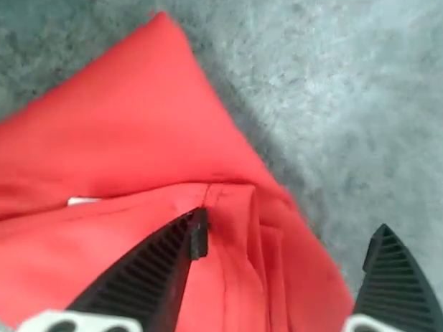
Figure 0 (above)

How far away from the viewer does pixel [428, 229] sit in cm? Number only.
16.4

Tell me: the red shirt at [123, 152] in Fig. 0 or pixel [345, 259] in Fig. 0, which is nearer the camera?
red shirt at [123, 152] in Fig. 0

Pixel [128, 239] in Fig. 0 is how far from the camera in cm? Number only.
14.0

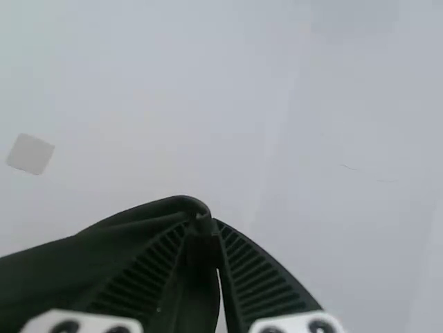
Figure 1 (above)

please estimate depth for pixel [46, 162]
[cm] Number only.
46.6

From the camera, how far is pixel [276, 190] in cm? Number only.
51.7

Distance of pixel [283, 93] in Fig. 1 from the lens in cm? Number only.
53.0

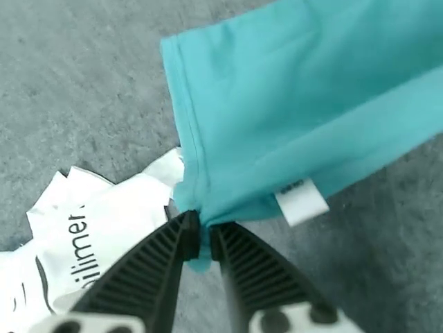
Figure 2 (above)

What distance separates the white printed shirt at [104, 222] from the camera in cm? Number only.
27.6

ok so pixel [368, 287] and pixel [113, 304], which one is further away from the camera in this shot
pixel [368, 287]

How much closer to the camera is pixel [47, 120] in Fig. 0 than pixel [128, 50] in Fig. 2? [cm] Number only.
17.9

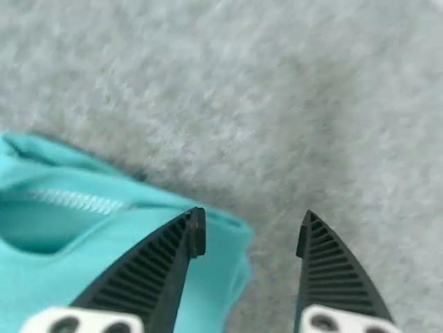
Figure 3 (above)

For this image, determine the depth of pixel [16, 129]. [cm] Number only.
12.7

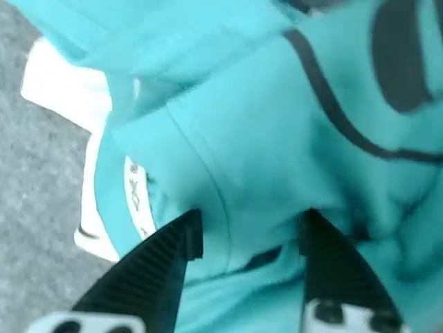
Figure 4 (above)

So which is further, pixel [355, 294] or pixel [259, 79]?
pixel [259, 79]

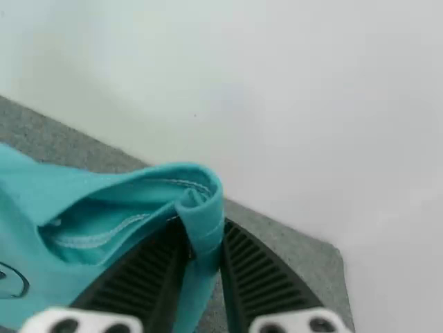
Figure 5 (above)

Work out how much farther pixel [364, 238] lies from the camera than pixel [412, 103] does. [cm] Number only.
19.2

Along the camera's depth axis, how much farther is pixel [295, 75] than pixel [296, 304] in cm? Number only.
33.6

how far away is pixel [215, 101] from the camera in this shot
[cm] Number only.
46.0

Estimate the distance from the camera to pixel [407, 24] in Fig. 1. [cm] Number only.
57.1

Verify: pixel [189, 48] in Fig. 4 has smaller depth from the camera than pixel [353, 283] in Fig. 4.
Nope

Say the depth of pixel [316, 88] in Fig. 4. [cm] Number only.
10.7

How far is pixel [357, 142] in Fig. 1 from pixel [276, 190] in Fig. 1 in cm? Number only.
16.6

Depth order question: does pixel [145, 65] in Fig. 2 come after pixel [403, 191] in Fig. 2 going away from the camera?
Yep

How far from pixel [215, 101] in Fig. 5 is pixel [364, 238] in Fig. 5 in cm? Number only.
41.2

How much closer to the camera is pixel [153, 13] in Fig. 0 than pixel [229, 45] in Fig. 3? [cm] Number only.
2.8

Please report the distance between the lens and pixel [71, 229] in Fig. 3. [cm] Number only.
12.8

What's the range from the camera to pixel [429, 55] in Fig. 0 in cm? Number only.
13.5

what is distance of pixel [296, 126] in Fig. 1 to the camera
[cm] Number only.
52.9

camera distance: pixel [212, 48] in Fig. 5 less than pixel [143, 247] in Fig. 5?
Nope

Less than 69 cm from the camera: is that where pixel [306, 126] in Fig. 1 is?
Yep

